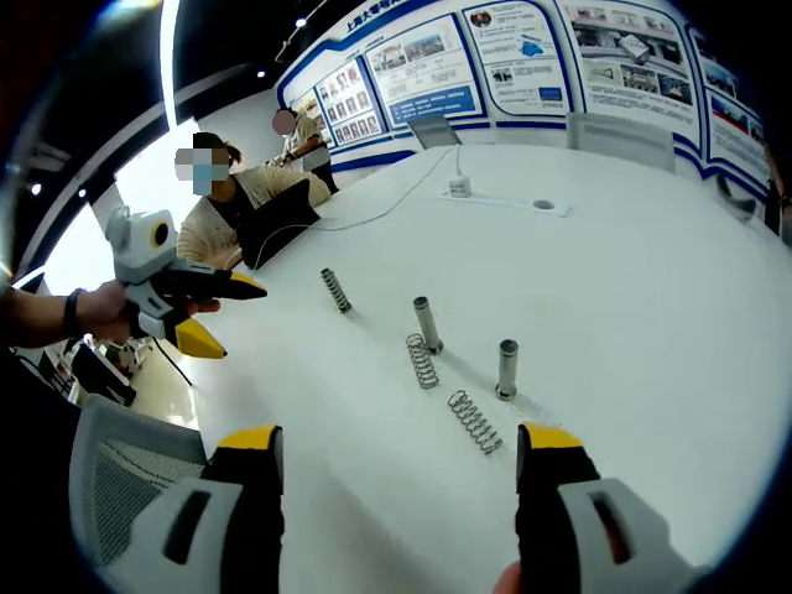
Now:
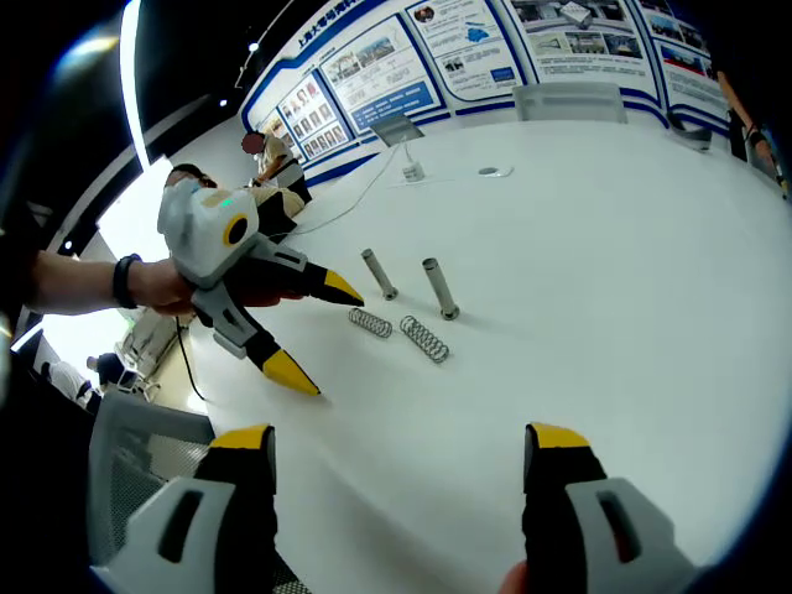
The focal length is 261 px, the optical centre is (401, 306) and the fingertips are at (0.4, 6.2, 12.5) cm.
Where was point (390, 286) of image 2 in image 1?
[437, 339]
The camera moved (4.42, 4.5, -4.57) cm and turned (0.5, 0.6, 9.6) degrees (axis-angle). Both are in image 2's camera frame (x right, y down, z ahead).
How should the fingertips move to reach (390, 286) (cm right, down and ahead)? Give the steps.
Match in image 1: (437, 339)
Lens distortion: small
Corrected for the turn = (437, 339) rotated by (-0.5, -0.6, -9.6) degrees = (439, 335)
Shift in x = 439 - 390 = 49 px
Pixels from centre = 439 - 401 = 38 px
Depth = (focal length × move right - pixels from centre × move ahead) / shift = (261 × 4.42 - 38 × (-4.57)) / 49 = (1153.62 - (-173.66)) / 49 = 1327.28 / 49 = 27.1 cm
Right of the camera = (x - centre x) × depth / focal length = (390 - 401) × 27.1 / 261 = -1.1 cm
Down from the camera = (y - centre y) × depth / focal length = (286 - 306) × 27.1 / 261 = -2.1 cm
Offset = (right, down, depth) - fingertips = (-1.1, -2.1, 27.1) - (0.4, 6.2, 12.5) = (-1.5, -8.3, 14.6) cm
Would closing now pinch that exact spot? no
